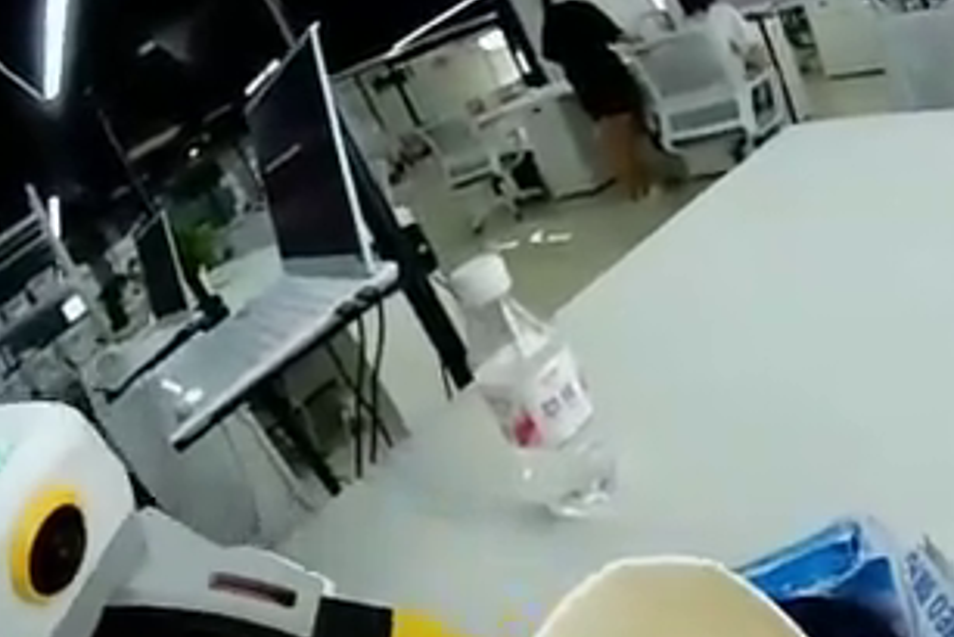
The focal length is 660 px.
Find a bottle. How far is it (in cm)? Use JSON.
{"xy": [526, 368], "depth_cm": 37.1}
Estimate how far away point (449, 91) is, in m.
5.28
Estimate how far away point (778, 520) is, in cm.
33.8
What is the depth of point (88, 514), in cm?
12.7
